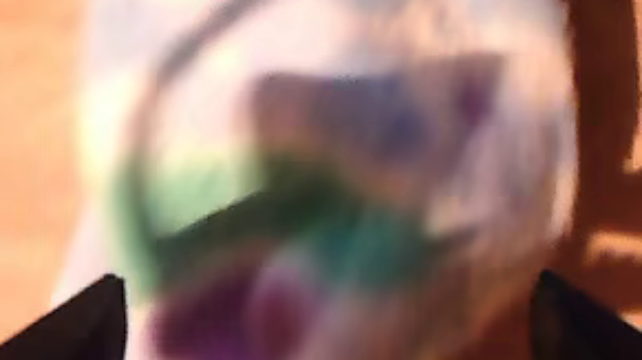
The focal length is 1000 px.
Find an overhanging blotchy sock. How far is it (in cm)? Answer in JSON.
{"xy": [325, 3], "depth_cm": 13.3}
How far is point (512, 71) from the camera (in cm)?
13.8
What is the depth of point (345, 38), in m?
0.134
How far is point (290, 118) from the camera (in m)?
0.135
